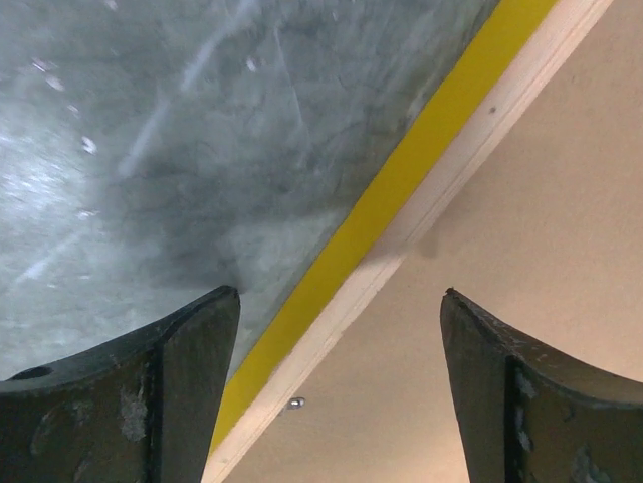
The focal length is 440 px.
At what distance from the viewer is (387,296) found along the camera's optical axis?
0.167 metres

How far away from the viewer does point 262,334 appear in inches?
6.86

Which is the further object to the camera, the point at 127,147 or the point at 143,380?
the point at 127,147

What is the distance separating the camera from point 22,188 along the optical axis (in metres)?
0.116

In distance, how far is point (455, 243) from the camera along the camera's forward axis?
0.161 m

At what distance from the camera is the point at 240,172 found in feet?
0.426

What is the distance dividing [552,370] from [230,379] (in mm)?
138

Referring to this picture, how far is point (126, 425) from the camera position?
0.080m

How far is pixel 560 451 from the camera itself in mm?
60

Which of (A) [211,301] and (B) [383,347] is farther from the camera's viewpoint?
(B) [383,347]

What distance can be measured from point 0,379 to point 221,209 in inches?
3.80

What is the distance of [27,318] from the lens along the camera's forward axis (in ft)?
0.462

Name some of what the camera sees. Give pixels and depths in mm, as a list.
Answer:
- brown backing panel (613, 201): 173 mm
- grey marbled table (133, 151): 118 mm
- small metal clip (295, 403): 192 mm

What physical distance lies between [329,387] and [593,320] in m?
0.153

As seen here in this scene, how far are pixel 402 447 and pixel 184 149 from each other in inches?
8.32

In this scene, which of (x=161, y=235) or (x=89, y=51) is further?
(x=161, y=235)

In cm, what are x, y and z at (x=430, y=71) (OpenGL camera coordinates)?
(3.2, 5.0, -12.6)

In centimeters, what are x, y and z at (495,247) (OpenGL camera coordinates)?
(7.0, -0.2, -16.9)
